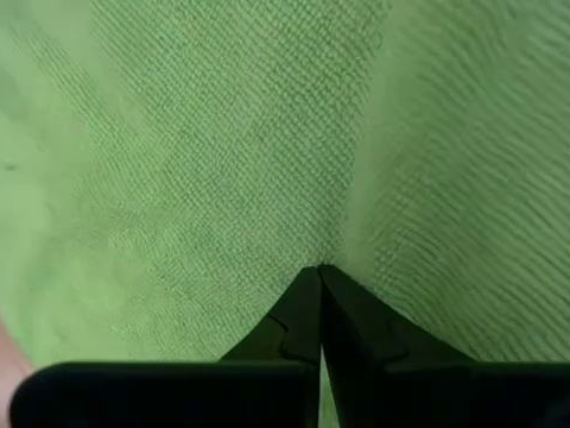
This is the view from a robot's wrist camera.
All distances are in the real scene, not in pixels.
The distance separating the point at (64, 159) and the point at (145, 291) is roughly 6 cm.
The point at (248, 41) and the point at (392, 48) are 4 cm apart.
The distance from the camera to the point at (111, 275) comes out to 15 cm.
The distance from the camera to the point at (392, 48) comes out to 8 cm.
